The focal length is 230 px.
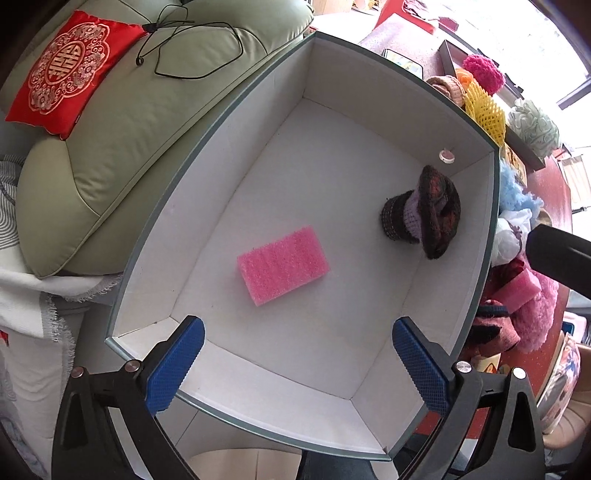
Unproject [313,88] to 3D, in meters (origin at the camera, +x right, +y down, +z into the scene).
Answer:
(0.018, -0.179, 0.202)

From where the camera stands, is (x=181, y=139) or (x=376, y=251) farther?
(x=181, y=139)

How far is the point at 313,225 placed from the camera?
8.20 inches

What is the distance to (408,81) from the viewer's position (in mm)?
138

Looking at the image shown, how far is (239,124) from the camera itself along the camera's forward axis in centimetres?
13.2

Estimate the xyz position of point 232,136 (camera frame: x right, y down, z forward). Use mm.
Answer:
(-44, -78, 135)

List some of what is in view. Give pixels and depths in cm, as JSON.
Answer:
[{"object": "pink rectangular foam sponge", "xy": [283, 265], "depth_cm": 18.1}]

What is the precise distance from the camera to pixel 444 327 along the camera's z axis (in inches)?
5.41

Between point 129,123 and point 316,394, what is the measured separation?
53.4 cm

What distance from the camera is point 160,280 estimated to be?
13.7 cm

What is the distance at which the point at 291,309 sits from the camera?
7.83 inches

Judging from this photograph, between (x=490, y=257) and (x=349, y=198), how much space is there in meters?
0.140

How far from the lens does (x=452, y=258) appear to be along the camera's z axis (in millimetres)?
165

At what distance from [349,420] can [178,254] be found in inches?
7.48

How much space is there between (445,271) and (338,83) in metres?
0.206

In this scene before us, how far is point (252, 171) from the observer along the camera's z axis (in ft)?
0.682

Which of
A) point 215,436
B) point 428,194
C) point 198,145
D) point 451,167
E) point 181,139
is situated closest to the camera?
point 198,145

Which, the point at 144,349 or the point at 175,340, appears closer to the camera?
the point at 175,340
